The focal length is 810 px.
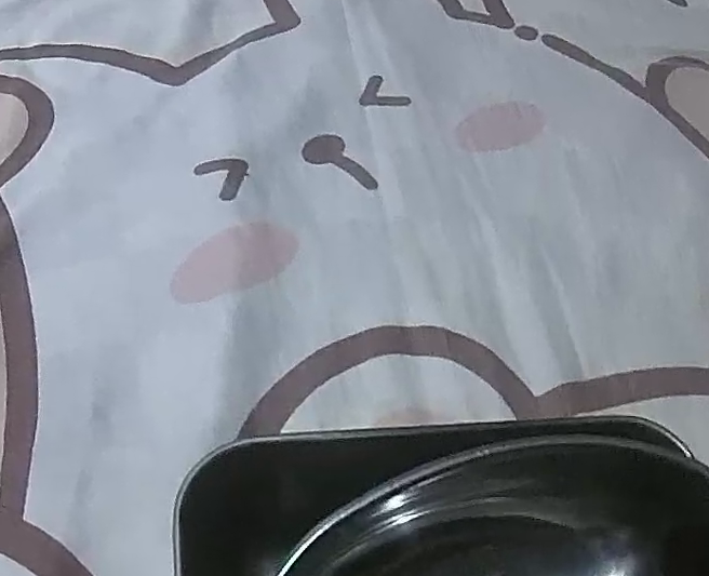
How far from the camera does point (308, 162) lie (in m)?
0.334

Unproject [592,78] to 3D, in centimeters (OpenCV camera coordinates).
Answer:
(12.2, -11.4, 39.8)

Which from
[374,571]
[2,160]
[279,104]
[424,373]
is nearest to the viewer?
[374,571]

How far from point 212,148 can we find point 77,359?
4.51 inches

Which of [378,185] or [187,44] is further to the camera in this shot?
[187,44]

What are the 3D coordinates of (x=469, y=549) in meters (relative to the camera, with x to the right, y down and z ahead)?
(0.027, 0.058, 0.175)

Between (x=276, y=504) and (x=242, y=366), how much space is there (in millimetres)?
96

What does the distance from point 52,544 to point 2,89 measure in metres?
0.239

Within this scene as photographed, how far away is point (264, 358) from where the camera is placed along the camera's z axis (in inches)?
10.62

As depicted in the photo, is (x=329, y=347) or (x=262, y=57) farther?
(x=262, y=57)

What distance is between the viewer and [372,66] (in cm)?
38.2

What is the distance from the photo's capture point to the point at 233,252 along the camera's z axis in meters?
0.299

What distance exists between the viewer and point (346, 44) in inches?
15.45

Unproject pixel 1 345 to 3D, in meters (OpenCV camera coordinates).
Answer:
(-0.123, 0.016, 0.266)

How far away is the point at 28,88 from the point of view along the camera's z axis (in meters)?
0.361

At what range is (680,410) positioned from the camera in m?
0.274

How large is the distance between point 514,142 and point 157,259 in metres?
0.166

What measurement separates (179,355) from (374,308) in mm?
70

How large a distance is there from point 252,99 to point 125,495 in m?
0.196

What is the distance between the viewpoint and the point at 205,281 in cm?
28.9

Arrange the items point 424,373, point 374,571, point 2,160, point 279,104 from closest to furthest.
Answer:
1. point 374,571
2. point 424,373
3. point 2,160
4. point 279,104

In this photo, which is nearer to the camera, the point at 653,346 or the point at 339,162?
the point at 653,346

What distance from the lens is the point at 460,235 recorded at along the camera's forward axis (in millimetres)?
315
